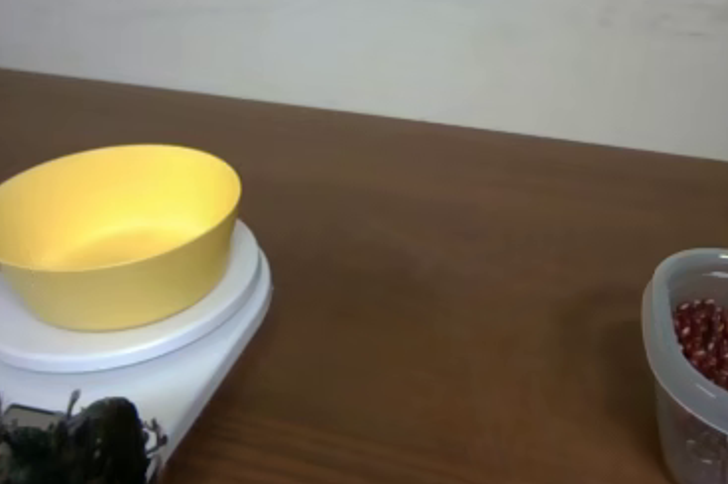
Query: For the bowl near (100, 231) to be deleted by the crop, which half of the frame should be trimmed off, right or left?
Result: Left.
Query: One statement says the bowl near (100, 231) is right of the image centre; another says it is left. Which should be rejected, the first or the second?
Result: The first.
